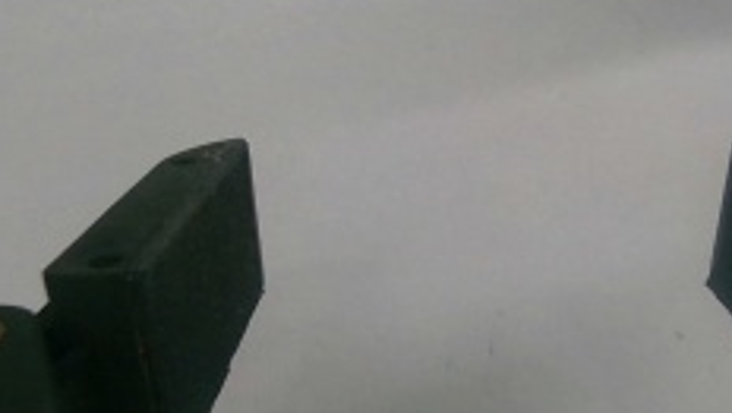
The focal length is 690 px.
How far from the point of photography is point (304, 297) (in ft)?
0.492

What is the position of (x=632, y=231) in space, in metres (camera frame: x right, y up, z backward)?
(0.065, -0.006, -0.160)

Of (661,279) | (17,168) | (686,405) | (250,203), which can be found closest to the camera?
(250,203)

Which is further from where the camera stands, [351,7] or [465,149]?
[351,7]

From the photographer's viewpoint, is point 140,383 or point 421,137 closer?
point 140,383

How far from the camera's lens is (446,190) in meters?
0.170

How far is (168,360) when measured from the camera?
0.080 meters

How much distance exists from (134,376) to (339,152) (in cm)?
10.8

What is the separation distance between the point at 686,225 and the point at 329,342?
9.2 centimetres

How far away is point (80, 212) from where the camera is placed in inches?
6.55

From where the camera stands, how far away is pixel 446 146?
7.13 inches

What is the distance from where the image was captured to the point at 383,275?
0.503ft

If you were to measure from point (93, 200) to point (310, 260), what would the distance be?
0.054 m

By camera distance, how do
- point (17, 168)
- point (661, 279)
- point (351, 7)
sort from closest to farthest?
point (661, 279)
point (17, 168)
point (351, 7)

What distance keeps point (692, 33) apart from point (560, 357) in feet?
0.443

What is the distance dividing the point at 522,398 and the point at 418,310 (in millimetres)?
29

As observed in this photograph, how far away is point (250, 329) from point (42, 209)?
5.9 centimetres

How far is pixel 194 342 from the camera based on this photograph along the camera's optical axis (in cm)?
8.7

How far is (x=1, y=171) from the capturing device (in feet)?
0.577

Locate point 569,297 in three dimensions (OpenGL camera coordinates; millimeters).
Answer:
(46, -20, -148)

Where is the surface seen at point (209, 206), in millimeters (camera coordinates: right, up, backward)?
(-20, 0, -94)

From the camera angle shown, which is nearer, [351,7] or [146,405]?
[146,405]

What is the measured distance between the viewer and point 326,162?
0.177m
